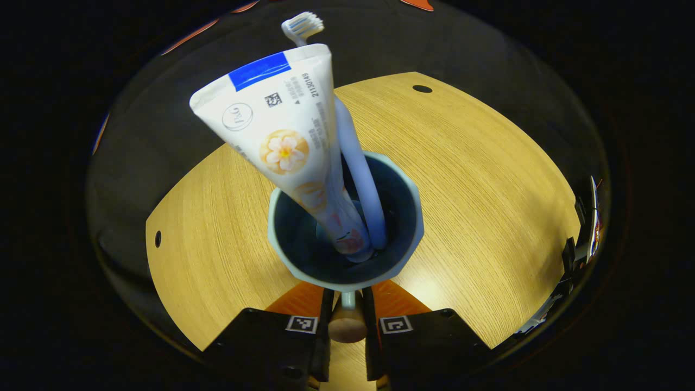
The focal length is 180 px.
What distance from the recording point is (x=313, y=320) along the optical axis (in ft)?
0.221

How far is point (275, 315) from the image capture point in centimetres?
6.6

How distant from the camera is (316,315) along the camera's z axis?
7.5 centimetres
